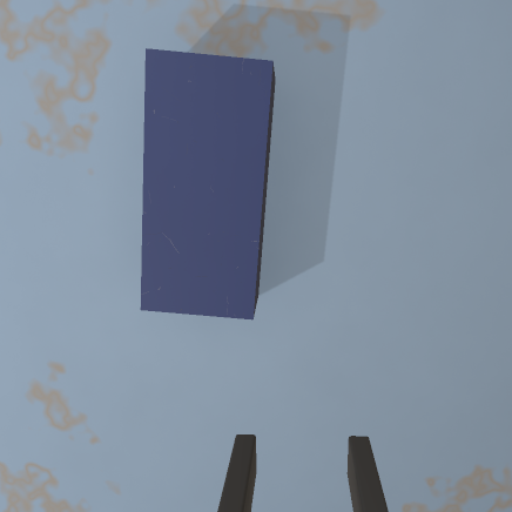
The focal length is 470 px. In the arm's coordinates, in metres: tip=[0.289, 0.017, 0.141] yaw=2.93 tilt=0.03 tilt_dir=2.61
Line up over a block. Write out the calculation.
Block: at (204, 182)
Spot straight below the gripper: (293, 307)
Error right in the picture ≈ -0.041 m
Error up in the picture ≈ 0.071 m
Picture right, in the arm's axes = (cos(yaw), sin(yaw)) = (cos(2.93), sin(2.93)) = (-0.978, 0.210)
Picture up, in the arm's axes = (-sin(yaw), cos(yaw)) = (-0.210, -0.978)
Move = error right × picture right + error up × picture up = -0.041 × (-0.978, 0.210) + 0.071 × (-0.210, -0.978) = (0.025, -0.078) m
Target = tip + move = (0.289, 0.017) + (0.025, -0.078) = (0.314, -0.061) m
Length of the move = √(0.025² + (-0.078)²) = 0.082 m
Lined up before the move (within 0.02 m)? 0.082 ≥ 0.02, so no
